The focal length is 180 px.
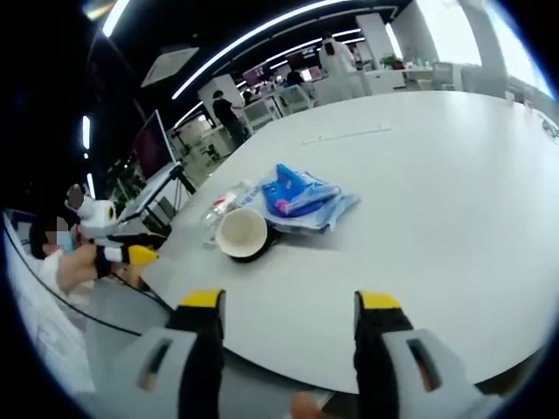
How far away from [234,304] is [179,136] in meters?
5.784

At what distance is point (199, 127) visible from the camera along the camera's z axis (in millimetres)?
4542

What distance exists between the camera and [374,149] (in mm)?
384

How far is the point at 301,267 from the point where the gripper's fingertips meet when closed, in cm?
11.5

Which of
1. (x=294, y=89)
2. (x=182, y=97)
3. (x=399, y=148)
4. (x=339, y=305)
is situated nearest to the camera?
(x=339, y=305)

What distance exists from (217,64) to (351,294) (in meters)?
6.156

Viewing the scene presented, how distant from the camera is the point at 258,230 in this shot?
271mm

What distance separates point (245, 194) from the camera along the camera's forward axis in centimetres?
38.0

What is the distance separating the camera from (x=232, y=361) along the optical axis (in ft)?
0.556

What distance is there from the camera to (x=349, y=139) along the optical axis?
475 mm

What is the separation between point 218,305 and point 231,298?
182mm

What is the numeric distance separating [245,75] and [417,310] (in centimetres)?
411.8

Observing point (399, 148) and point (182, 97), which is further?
point (182, 97)

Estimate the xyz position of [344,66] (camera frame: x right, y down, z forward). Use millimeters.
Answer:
(794, -2008, 1843)

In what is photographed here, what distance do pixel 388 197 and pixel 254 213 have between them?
21.1cm

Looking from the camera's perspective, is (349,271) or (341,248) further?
(341,248)

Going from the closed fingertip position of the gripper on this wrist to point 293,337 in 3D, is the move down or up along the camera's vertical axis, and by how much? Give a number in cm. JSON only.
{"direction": "down", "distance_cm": 8.5}

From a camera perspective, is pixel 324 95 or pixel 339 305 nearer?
pixel 339 305

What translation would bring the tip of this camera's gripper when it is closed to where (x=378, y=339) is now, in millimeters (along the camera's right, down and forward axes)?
(26, -3, -73)

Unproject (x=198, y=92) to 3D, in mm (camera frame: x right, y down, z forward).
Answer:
(-2738, -3724, 4291)

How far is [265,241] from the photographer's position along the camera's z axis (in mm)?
293

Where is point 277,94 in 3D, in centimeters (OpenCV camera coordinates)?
(-20.2, -244.4, 324.8)

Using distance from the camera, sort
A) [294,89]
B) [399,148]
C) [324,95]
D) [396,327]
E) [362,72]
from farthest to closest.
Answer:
[294,89] > [324,95] > [362,72] > [399,148] > [396,327]

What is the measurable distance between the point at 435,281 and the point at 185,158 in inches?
227.08

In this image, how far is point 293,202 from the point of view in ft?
0.896

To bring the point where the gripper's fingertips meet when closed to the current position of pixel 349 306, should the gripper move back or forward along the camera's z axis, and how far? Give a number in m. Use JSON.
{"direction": "forward", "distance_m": 0.045}

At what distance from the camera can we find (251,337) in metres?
0.186
